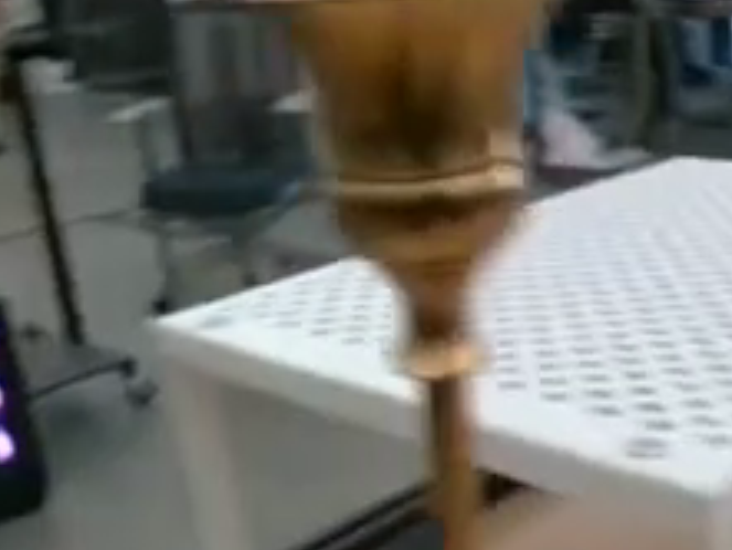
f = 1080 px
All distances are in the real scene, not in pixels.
* **distance between the spot at column 216, row 147 and the spot at column 597, row 61:** 201cm
* **the spot at column 220, row 243 vs the spot at column 720, row 482 nearer:** the spot at column 720, row 482
* **closer one (the spot at column 253, row 177, the spot at column 674, row 230):** the spot at column 674, row 230
